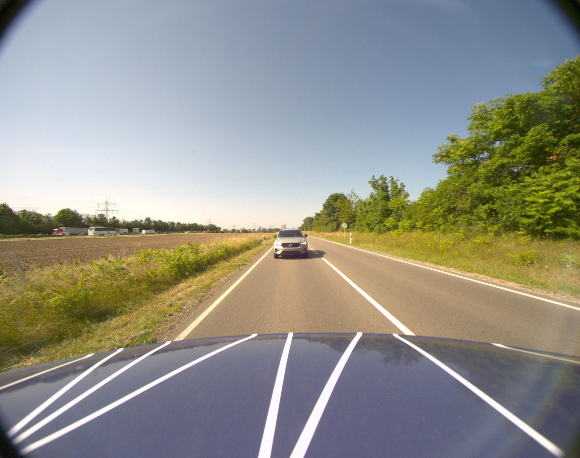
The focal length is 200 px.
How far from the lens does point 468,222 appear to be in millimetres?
11288

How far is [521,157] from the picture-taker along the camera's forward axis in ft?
26.4

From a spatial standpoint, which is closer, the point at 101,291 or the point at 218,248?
the point at 101,291

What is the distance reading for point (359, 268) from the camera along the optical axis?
27.8 ft

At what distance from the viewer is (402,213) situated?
57.0ft

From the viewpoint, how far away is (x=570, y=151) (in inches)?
340

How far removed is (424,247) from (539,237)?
15.5ft

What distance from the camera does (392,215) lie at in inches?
796

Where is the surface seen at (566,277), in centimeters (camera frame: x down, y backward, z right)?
(132, -584, 790)

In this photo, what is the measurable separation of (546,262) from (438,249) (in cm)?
442

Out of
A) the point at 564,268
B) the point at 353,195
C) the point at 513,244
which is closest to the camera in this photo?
the point at 564,268

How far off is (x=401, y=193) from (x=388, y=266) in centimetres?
1295

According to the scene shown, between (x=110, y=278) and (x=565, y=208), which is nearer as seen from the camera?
(x=110, y=278)

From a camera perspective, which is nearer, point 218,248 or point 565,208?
point 565,208

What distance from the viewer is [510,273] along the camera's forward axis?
21.8 feet

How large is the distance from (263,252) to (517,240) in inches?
539

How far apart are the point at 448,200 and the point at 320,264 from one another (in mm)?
9868

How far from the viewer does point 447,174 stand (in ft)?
42.7

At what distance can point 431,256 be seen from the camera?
982 centimetres

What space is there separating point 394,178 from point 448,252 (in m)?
12.5

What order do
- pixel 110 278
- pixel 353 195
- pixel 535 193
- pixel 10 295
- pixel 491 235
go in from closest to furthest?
1. pixel 10 295
2. pixel 110 278
3. pixel 535 193
4. pixel 491 235
5. pixel 353 195

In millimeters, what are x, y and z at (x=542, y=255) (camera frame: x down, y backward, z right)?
(854, -7166, 8839)

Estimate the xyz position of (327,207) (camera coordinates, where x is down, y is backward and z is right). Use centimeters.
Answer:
(-517, -4357, 783)
